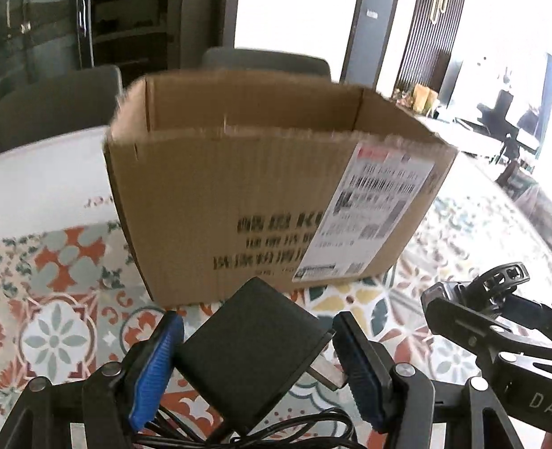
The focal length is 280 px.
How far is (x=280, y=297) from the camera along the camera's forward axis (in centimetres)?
10.6

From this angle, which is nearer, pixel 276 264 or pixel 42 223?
pixel 276 264

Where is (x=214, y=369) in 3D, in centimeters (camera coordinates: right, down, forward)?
(-2.1, 5.1, 8.5)

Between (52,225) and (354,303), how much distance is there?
35.9cm

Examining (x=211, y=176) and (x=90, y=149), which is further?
(x=90, y=149)

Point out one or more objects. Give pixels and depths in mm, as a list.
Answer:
- black power adapter (247, 345): 92 mm
- open cardboard box (261, 192): 154 mm

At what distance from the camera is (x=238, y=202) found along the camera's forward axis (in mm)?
153

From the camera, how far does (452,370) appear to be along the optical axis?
203mm

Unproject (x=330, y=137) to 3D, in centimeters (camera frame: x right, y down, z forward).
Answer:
(3.0, -4.7, 14.1)

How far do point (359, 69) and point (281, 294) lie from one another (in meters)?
3.977

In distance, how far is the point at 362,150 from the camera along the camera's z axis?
0.151m

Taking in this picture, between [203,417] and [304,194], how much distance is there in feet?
0.554

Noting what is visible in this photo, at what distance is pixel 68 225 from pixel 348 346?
0.328m

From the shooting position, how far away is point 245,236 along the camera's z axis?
175 mm

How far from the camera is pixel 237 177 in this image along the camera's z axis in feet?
0.462

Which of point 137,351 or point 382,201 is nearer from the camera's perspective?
point 137,351

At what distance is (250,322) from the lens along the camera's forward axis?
98 mm

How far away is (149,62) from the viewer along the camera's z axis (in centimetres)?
246.4
